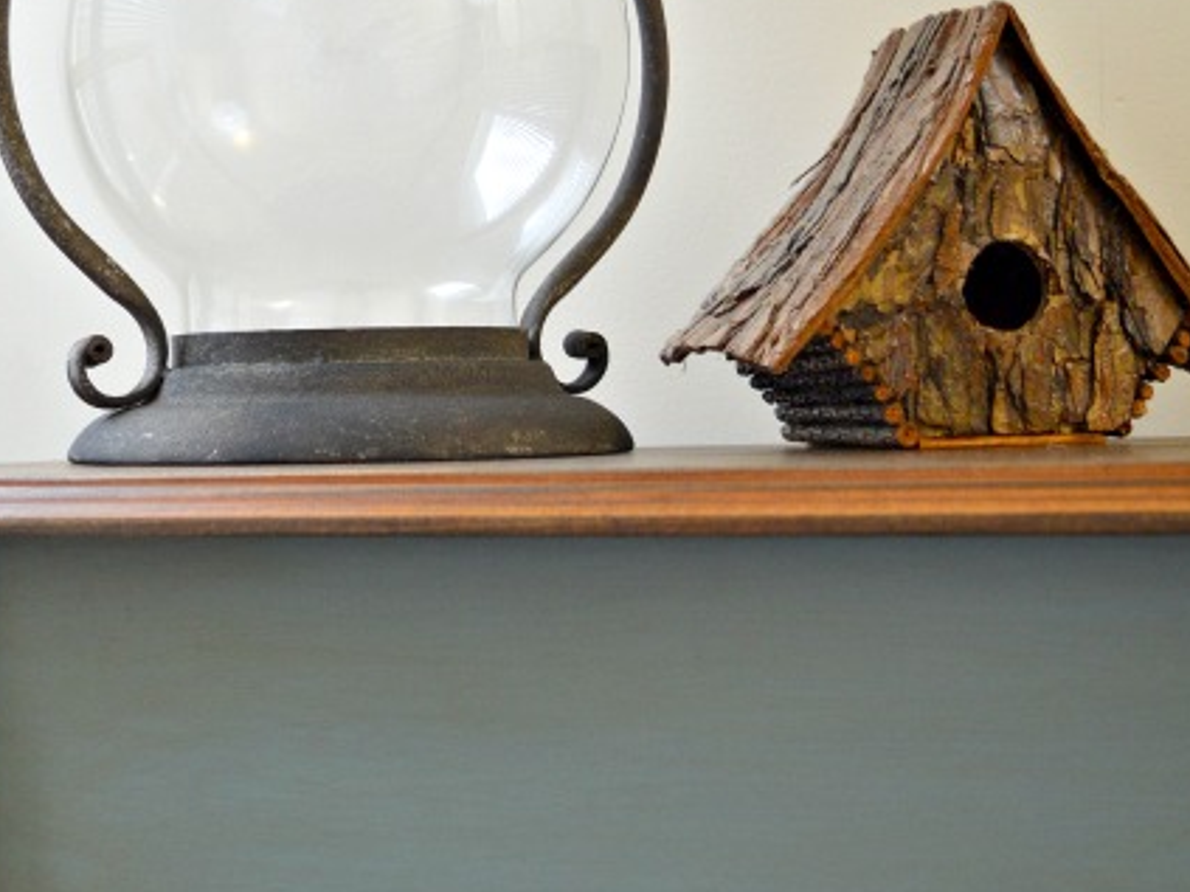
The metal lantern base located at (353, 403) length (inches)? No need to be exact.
7 in
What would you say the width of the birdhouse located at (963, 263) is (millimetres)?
161 mm
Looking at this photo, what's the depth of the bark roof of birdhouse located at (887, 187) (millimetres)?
1051 mm
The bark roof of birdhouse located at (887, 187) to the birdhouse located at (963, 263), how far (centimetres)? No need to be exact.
4 cm
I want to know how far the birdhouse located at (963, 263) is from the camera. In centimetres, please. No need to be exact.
106 cm
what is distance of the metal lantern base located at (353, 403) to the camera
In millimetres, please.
1003 mm
